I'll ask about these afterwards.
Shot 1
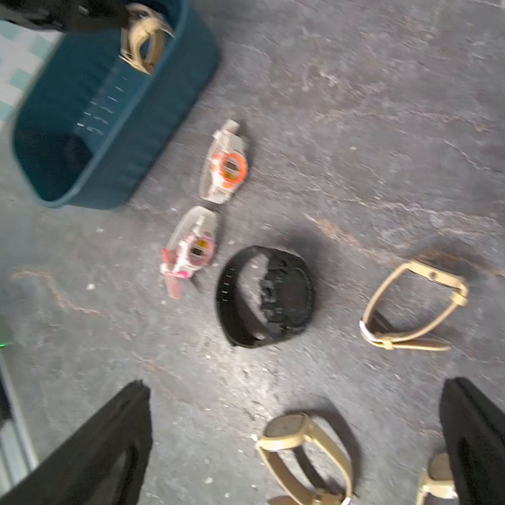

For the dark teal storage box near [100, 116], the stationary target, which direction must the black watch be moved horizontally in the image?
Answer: Left
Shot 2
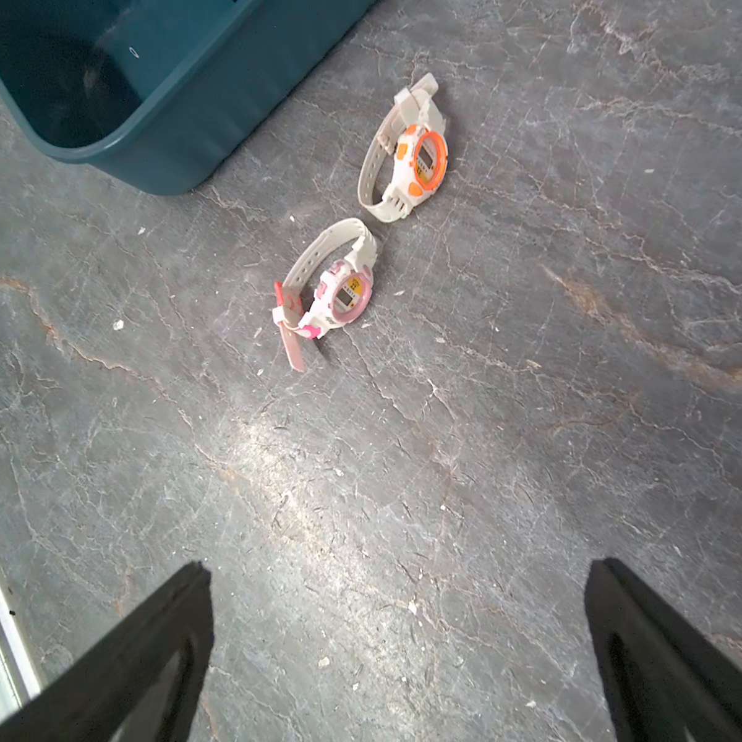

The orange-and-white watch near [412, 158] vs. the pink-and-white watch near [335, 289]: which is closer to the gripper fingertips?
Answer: The pink-and-white watch
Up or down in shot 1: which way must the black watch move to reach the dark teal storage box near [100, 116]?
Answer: Up
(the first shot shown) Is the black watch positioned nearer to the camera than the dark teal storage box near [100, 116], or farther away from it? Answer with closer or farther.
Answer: Closer
